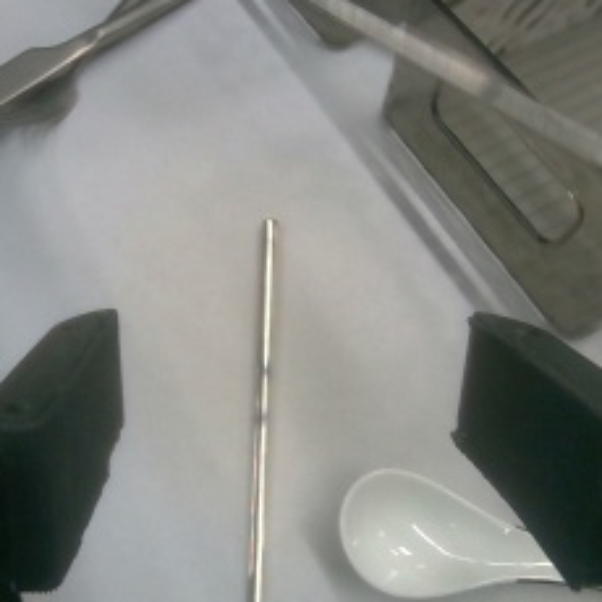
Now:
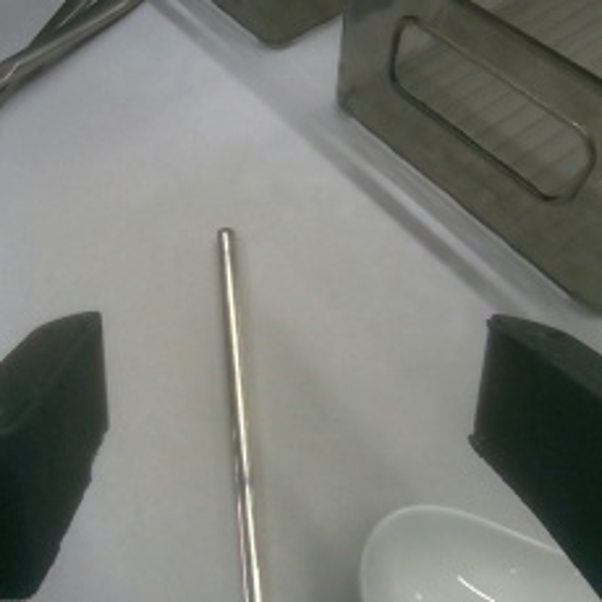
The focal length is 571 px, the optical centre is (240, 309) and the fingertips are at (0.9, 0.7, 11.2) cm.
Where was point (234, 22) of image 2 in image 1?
[299, 15]
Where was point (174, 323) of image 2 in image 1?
[218, 295]
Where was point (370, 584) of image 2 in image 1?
[347, 523]
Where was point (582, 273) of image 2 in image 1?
[558, 303]
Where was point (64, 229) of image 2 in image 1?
[131, 197]
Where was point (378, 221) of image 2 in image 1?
[399, 228]
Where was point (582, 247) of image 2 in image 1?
[561, 282]
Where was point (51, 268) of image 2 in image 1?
[117, 231]
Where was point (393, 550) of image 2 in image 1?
[367, 501]
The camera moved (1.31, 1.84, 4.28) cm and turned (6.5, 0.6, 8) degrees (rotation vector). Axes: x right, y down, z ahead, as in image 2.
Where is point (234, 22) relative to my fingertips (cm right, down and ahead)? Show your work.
Match in image 1: (299, 15)
Lens distortion: small
Corrected for the turn = (299, 15) rotated by (-6.5, -0.6, -8) degrees = (255, 88)
Disparity in y = 88 - 22 = 66 px
Pixels from centre = 88 - 309 = -221 px
Depth = (focal length * move down - pixels from centre * move ahead) / disparity = (571 * 1.84 - (-221) * 4.28) / 66 = (1050.64 - (-945.88)) / 66 = 1996.52 / 66 = 30.3 cm
Right of the camera = (x - centre x) * depth / focal length = (234 - 240) * 30.3 / 571 = -0.3 cm
Down from the camera = (y - centre y) * depth / focal length = (22 - 309) * 30.3 / 571 = -15.2 cm
From the fingertips = (right, down, depth) - fingertips = (-0.3, -15.2, 30.3) - (0.9, 0.7, 11.2) = (-1.2, -15.9, 19.1) cm
If I closed now, would that point be between the fingertips? no
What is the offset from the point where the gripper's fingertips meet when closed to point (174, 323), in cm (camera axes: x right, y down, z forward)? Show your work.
Match in image 1: (218, 295)
Lens distortion: small
Corrected for the turn = (218, 295) rotated by (-6.5, -0.6, -8) degrees = (215, 363)
Disparity in x = 215 - 174 = 41 px
Pixels from centre = 215 - 240 = -25 px
Depth = (focal length * move right - pixels from centre * move ahead) / disparity = (571 * 1.31 - (-25) * 4.28) / 41 = (748.01 - (-107)) / 41 = 855.01 / 41 = 20.9 cm
Right of the camera = (x - centre x) * depth / focal length = (174 - 240) * 20.9 / 571 = -2.4 cm
Down from the camera = (y - centre y) * depth / focal length = (323 - 309) * 20.9 / 571 = 0.5 cm
From the fingertips = (right, down, depth) - fingertips = (-2.4, 0.5, 20.9) - (0.9, 0.7, 11.2) = (-3.3, -0.2, 9.7) cm
If I closed now, would that point be between the fingertips? no
